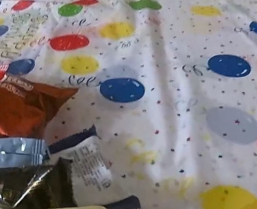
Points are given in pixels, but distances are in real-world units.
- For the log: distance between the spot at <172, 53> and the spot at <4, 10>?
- 329 mm
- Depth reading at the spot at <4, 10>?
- 465 mm
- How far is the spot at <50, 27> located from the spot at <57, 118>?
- 184 mm
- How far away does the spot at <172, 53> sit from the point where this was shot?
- 317 mm
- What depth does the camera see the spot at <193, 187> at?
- 197 mm
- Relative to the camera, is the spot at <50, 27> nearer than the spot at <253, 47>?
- no
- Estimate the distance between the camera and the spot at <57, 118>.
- 254 mm
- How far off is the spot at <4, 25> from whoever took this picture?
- 416 mm
